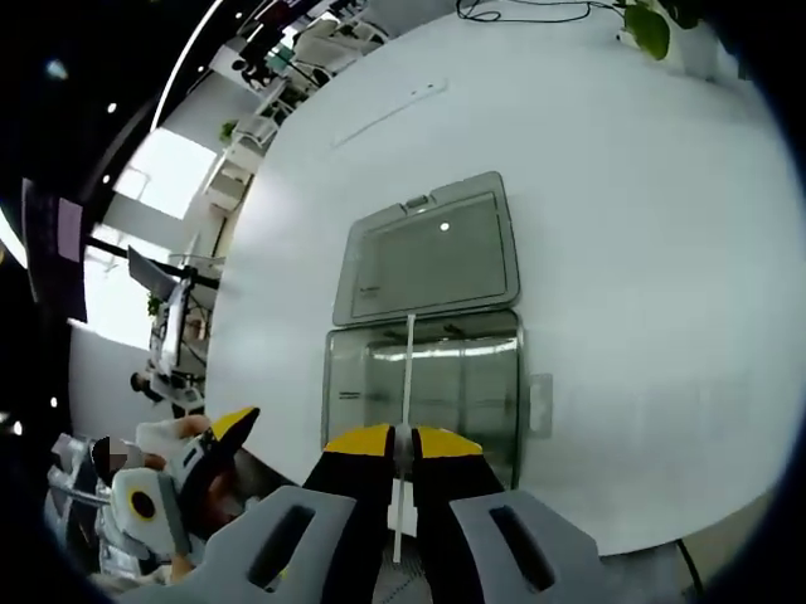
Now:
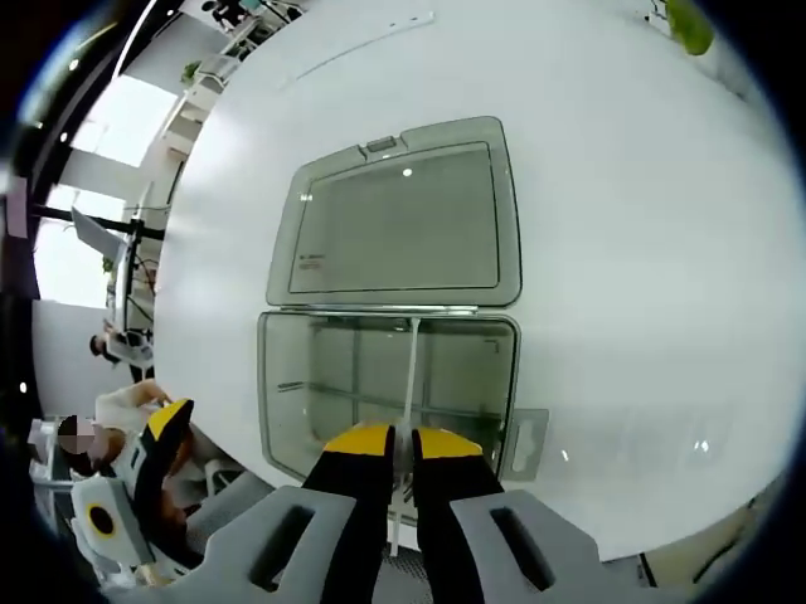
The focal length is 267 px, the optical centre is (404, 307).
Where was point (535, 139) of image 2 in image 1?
[532, 182]
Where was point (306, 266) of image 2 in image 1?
[365, 296]
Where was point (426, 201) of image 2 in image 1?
[453, 241]
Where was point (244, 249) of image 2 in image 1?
[306, 291]
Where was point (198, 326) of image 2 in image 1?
[257, 360]
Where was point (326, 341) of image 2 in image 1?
[382, 357]
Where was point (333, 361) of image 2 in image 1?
[386, 374]
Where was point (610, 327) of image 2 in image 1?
[605, 317]
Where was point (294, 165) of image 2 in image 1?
[347, 221]
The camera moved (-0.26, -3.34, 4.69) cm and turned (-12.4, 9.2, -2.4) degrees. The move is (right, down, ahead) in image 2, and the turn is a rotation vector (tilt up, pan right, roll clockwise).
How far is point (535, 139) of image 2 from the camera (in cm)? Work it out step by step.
Same point in image 1: (532, 182)
Lens distortion: too large to triangulate
Depth ≈ 14.1 cm
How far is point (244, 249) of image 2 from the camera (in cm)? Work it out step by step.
Same point in image 1: (306, 291)
Lens distortion: too large to triangulate
Depth ≈ 26.2 cm
